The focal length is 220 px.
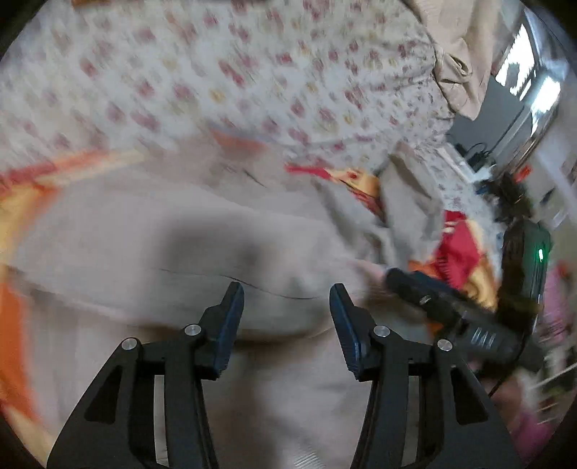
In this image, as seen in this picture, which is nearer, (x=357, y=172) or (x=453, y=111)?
(x=357, y=172)

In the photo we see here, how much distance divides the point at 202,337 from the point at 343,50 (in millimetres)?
525

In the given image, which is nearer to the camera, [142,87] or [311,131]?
[142,87]

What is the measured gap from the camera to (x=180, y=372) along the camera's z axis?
0.186 ft

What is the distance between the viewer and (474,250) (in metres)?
0.324

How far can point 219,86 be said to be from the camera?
0.918 ft

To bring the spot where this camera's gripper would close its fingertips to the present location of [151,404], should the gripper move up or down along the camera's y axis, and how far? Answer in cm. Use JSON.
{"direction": "down", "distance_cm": 2.9}

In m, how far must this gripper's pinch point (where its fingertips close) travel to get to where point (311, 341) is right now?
0.074

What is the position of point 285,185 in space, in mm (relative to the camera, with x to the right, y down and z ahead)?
(0, -75, 319)

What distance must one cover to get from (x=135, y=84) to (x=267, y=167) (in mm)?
255

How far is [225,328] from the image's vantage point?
84 mm

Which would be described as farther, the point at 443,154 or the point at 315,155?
the point at 443,154

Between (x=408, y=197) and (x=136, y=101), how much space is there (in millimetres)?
534

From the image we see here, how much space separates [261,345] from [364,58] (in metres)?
0.561

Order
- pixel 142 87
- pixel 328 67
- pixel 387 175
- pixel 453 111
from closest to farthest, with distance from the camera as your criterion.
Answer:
pixel 142 87 → pixel 328 67 → pixel 387 175 → pixel 453 111

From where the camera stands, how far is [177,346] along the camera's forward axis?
6.8 centimetres

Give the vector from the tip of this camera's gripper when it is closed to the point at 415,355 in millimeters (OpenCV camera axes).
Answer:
(50, 10, -65)

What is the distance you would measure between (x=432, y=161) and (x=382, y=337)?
0.627 meters

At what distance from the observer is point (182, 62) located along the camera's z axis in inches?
9.32

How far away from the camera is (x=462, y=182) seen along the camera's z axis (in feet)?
1.614

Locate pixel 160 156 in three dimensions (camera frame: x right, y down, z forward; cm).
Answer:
(-18.5, -11.9, 27.6)

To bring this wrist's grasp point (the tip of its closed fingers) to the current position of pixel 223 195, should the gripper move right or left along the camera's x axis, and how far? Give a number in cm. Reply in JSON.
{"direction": "left", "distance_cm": 8.0}

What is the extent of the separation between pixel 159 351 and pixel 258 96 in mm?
368

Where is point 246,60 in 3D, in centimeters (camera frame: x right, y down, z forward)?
(-6.5, -29.3, 28.1)

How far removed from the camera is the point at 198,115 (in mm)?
285

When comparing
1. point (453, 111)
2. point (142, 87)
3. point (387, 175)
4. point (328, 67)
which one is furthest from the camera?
point (453, 111)

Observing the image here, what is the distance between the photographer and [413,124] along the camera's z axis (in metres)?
0.480
